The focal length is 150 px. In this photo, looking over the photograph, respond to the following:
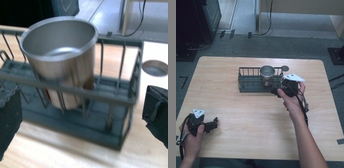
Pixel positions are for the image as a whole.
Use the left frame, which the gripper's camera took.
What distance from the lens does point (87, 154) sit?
0.197 metres

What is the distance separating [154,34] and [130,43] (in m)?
1.525

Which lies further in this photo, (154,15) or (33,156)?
(154,15)

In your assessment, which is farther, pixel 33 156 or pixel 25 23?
pixel 25 23

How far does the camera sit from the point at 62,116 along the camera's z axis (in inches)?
8.52

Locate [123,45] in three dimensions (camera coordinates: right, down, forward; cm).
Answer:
(4.7, -4.7, 18.8)

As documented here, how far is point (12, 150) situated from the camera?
0.203 meters

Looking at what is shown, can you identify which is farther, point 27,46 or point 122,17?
point 122,17

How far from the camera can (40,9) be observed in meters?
1.230

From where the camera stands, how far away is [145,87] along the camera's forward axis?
0.267m

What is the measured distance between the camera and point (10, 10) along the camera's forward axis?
1172 mm

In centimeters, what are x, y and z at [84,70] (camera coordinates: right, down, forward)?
(0.0, -1.4, 15.7)

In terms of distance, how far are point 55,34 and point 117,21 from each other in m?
1.709

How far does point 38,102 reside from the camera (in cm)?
23.1

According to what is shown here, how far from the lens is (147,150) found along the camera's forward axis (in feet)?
0.652

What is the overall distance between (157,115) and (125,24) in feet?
5.095

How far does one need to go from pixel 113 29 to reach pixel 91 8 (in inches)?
24.30

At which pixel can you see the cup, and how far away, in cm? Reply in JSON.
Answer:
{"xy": [61, 59], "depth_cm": 13.7}
